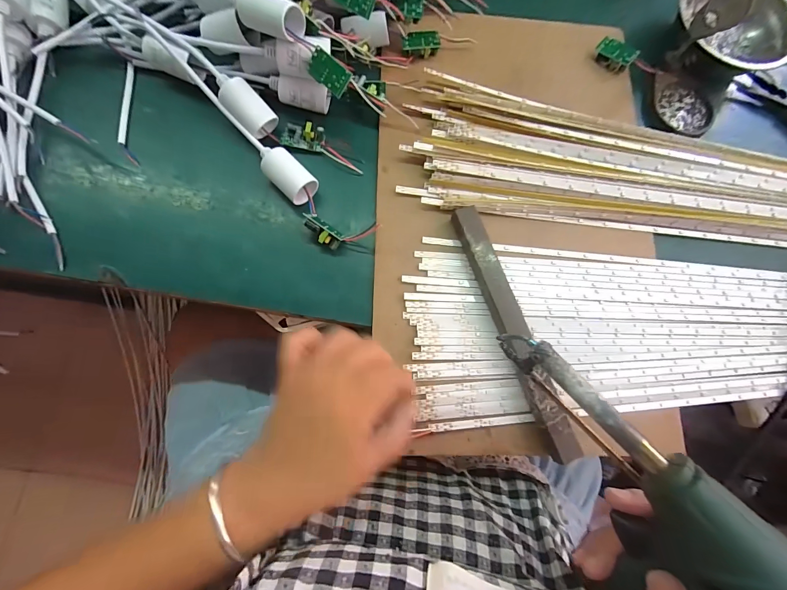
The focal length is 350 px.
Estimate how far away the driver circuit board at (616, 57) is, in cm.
36.0
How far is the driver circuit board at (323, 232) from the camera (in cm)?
29.7
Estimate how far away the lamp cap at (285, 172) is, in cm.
30.3
